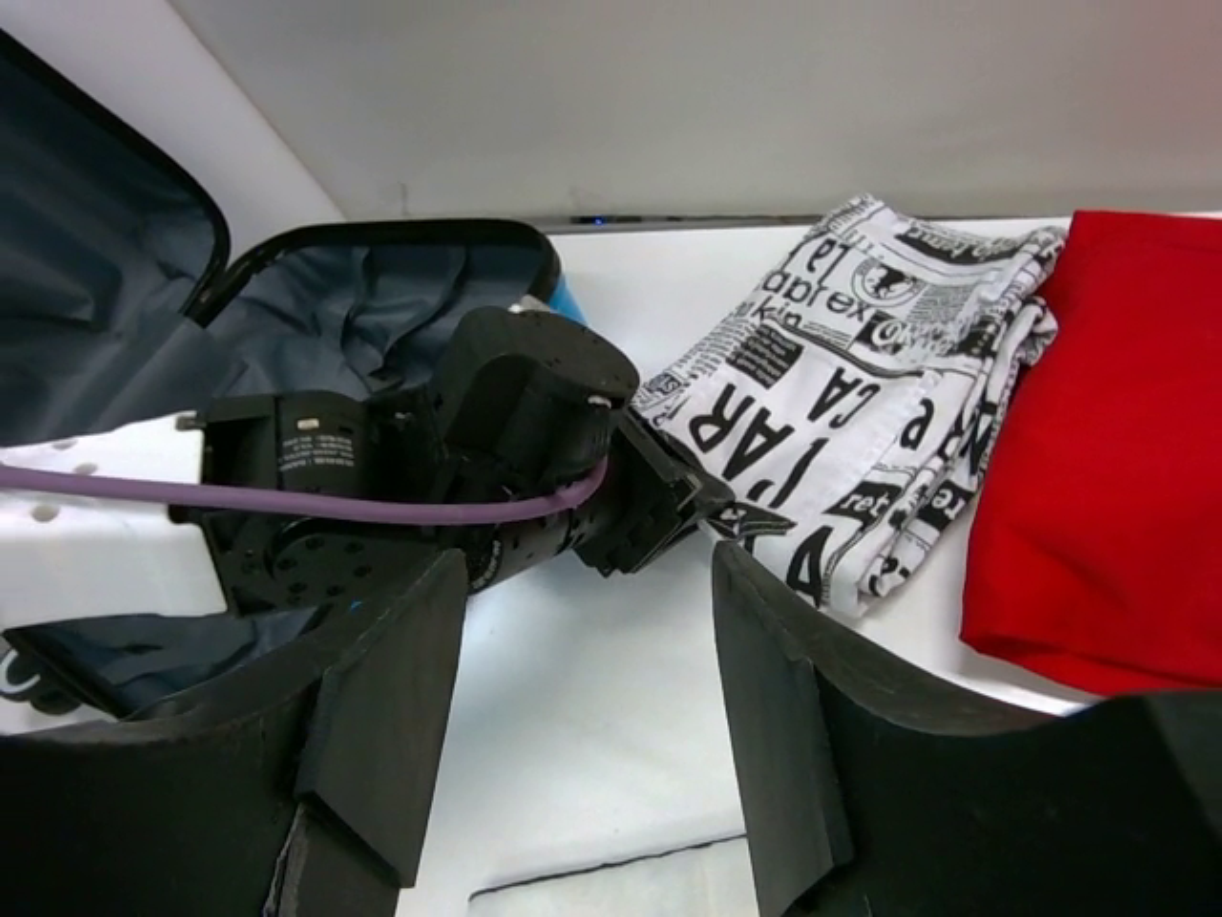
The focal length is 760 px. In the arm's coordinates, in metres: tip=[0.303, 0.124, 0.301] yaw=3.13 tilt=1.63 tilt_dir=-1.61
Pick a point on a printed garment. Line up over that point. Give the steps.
Printed garment: pixel (860, 383)
Spot straight below the gripper: (813, 886)
Error right in the picture ≈ 0.082 m
Error up in the picture ≈ 0.266 m
Picture right, in the arm's axes = (cos(yaw), sin(yaw)) = (cos(3.13), sin(3.13)) = (-1.000, 0.012)
Picture up, in the arm's axes = (-sin(yaw), cos(yaw)) = (-0.012, -1.000)
Move = error right × picture right + error up × picture up = 0.082 × (-1.000, 0.012) + 0.266 × (-0.012, -1.000) = (-0.085, -0.265) m
Goal = tip + move = (0.303, 0.124) + (-0.085, -0.265) = (0.218, -0.141) m
Distance to move = √((-0.085)² + (-0.265)²) = 0.278 m
Lined up to begin with (within 0.02 m)? 0.278 ≥ 0.02, so no
